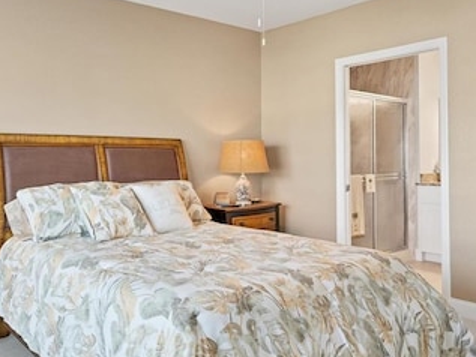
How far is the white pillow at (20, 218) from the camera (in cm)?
330.1
